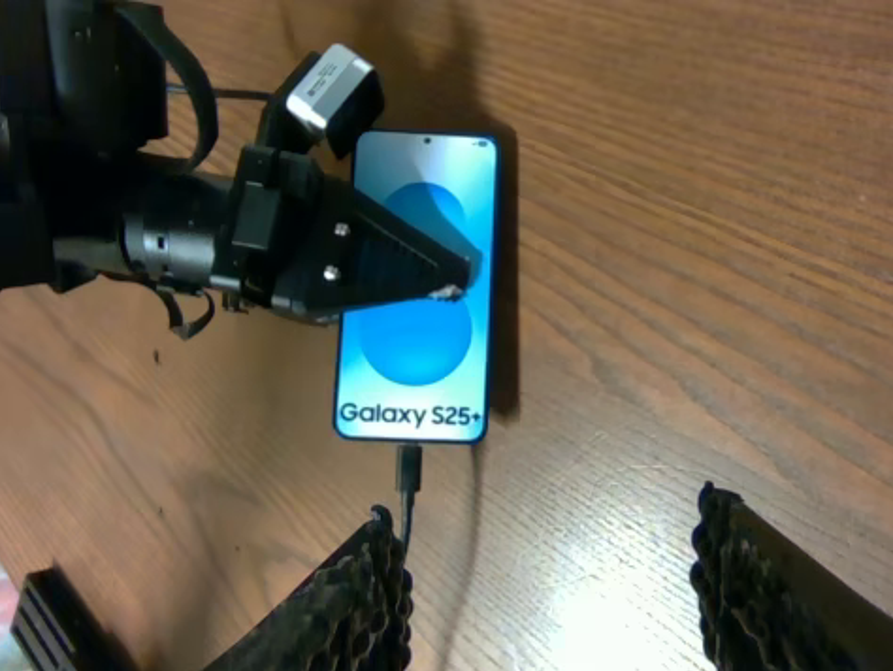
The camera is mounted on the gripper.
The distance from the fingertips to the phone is 8.4 inches.
